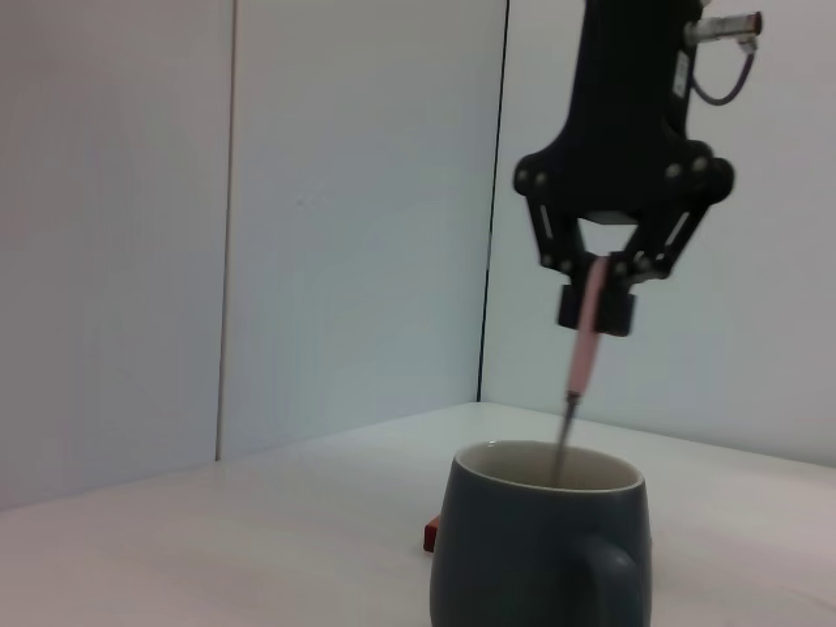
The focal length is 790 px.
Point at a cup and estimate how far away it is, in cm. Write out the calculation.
Pixel: (532, 554)
Edges: (438, 534), (648, 534)
Apparent size = 648 - 438 = 210 px
Actual size ≈ 8.3 cm
Depth = focal length · actual size / apparent size = 790 · 8.3 / 210 = 31.2 cm
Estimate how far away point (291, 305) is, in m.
0.678
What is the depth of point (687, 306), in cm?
82.3
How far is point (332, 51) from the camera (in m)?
0.688
